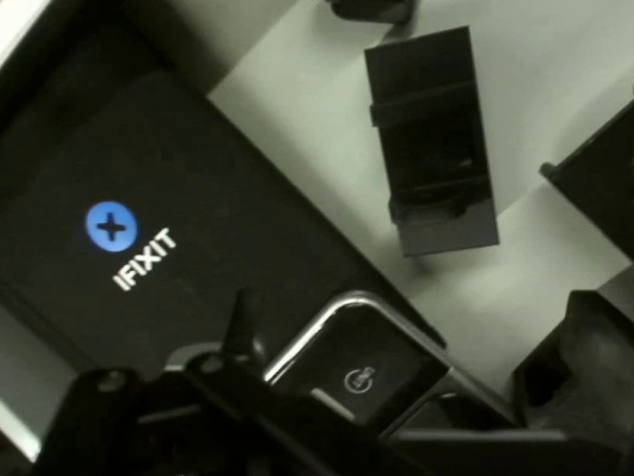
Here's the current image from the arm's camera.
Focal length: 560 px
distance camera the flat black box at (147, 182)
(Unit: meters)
0.217 m

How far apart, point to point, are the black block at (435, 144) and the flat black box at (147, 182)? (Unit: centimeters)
11.0 cm

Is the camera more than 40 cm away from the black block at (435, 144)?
no

